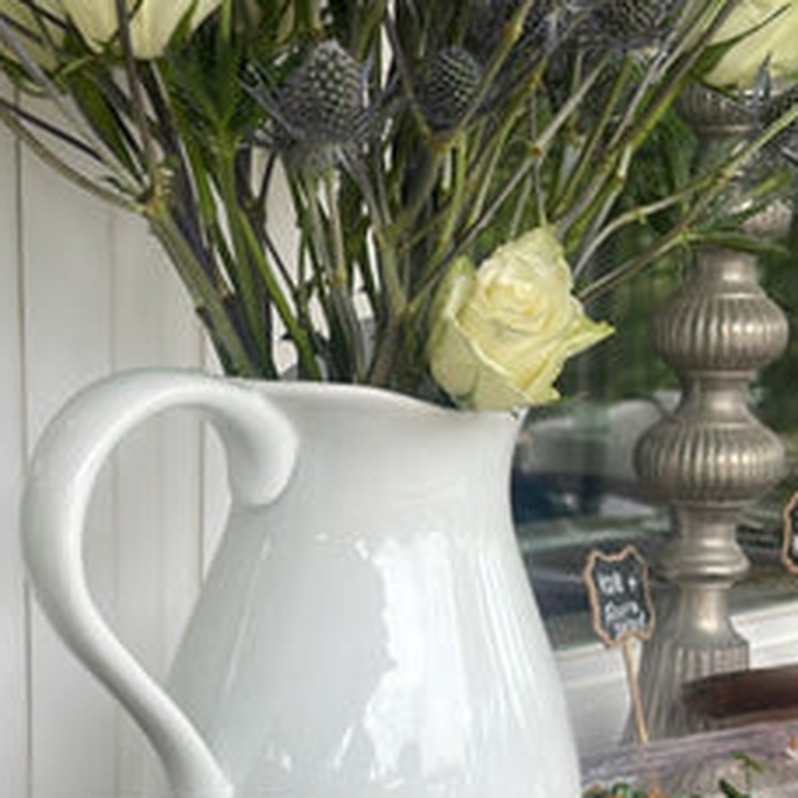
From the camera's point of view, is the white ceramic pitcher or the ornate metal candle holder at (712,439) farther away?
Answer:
The ornate metal candle holder.
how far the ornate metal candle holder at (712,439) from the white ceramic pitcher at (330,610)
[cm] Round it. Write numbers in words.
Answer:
Fifty-one centimetres.
